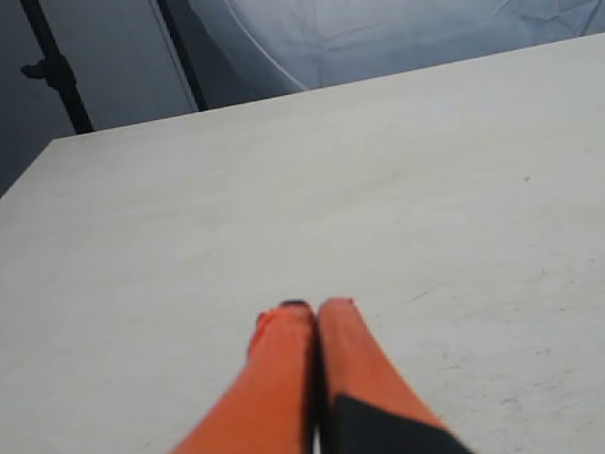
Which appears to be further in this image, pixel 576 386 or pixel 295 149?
pixel 295 149

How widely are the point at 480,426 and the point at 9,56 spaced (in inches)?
40.62

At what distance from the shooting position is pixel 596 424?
314mm

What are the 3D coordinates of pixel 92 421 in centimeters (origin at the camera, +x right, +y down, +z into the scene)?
(-12.1, 11.2, 38.9)

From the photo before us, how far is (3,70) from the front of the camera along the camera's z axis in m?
1.110

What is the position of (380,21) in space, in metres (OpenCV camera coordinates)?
(0.093, -0.246, 0.763)

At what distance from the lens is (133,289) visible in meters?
0.485

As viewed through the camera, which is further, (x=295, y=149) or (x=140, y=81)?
(x=140, y=81)

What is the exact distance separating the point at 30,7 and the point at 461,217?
0.571 meters

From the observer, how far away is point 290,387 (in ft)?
0.287

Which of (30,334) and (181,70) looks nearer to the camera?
(30,334)

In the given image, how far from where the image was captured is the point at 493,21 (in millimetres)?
751

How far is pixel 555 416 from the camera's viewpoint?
0.322 meters

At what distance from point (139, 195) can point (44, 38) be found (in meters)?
0.299

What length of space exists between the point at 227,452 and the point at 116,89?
1064 mm

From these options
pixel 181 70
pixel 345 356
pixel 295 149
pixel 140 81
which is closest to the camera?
pixel 345 356

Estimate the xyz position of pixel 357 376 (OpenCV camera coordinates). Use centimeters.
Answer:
(0.7, 2.0, 8.9)

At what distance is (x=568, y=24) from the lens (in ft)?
2.460

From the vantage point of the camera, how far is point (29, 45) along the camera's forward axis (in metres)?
1.065

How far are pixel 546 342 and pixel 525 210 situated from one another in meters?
0.123

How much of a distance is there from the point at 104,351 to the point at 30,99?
0.839 metres

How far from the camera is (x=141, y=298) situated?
0.474 metres

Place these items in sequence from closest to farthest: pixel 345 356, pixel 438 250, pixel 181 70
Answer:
1. pixel 345 356
2. pixel 438 250
3. pixel 181 70
